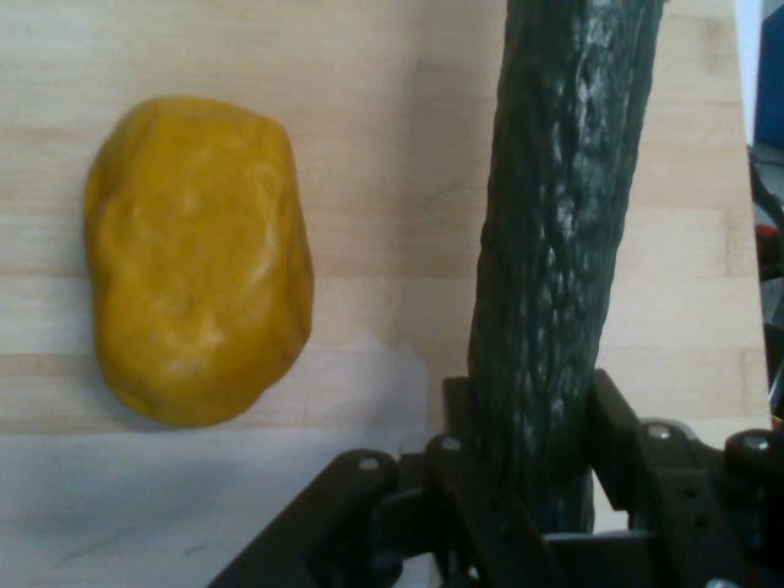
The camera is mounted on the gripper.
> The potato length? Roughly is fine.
9 cm
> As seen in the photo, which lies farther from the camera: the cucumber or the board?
The board
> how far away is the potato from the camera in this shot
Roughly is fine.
19 cm
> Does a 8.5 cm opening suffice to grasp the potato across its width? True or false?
True
